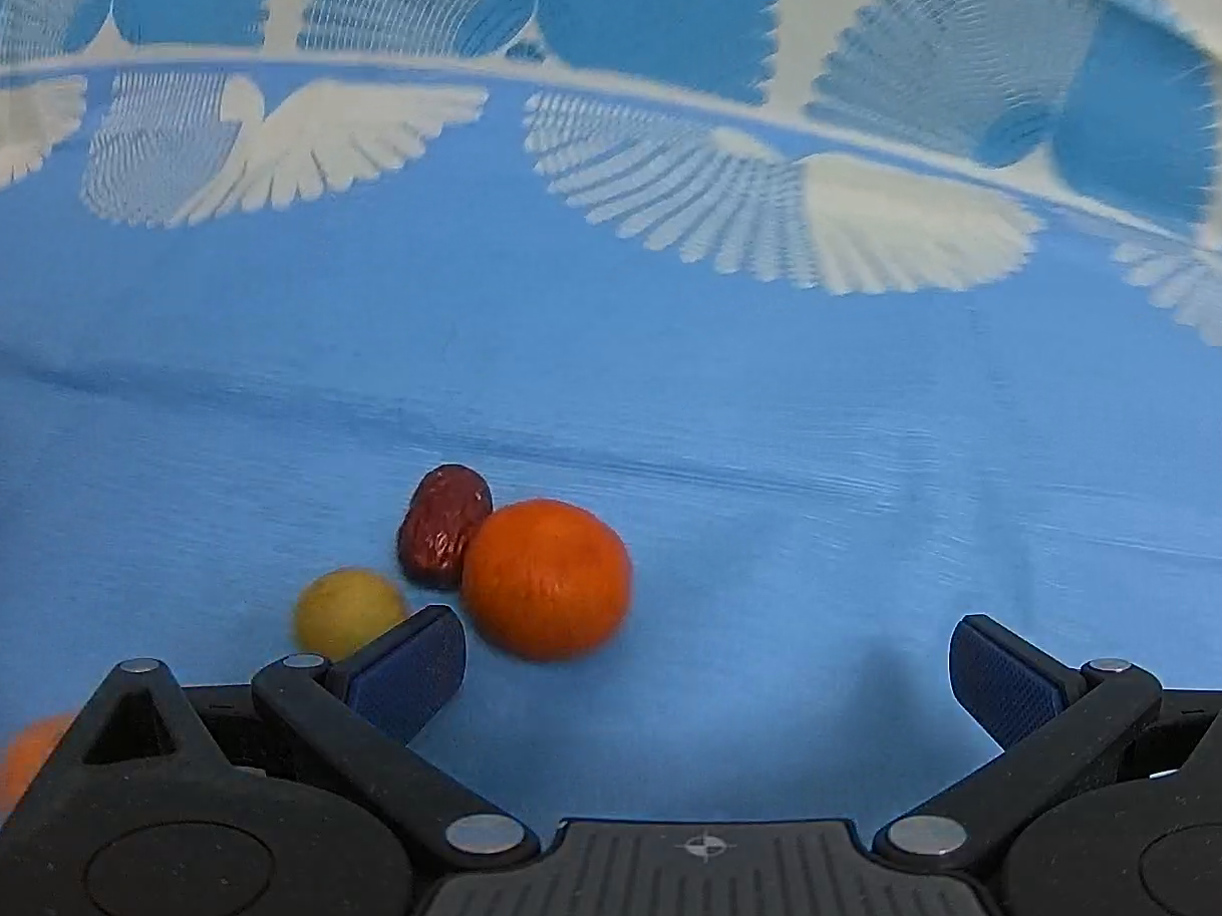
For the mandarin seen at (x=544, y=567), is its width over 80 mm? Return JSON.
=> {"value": false}
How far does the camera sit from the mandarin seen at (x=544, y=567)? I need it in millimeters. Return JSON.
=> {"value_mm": 152}
